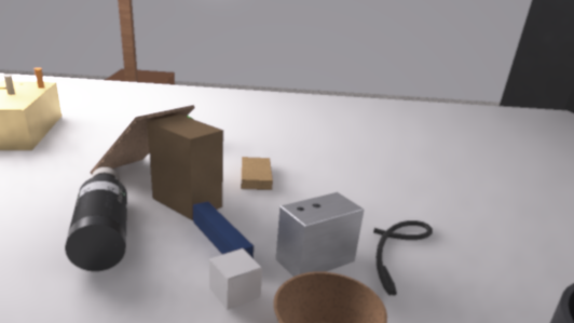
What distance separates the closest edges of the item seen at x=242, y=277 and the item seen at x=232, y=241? Around 0.011 metres.
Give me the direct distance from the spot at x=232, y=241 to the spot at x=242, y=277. Around 0.063 metres.
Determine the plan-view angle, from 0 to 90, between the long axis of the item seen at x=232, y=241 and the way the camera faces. Around 37 deg.
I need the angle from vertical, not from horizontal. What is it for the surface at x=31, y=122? Around 1 deg.
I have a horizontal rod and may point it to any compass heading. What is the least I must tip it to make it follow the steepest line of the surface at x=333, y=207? Around 0 deg.
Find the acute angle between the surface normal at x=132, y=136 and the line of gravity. Around 42 deg.
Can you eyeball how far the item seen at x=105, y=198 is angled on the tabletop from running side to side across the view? Around 73 deg.
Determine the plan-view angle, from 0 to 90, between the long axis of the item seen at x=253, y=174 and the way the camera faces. Around 7 deg.
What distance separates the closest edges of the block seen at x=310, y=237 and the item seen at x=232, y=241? Around 0.024 metres.
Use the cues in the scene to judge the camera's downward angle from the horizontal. Around 22 deg.
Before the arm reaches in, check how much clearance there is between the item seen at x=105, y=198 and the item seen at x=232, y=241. Around 0.066 metres.
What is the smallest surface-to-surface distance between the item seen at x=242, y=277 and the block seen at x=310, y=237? Around 0.042 metres.
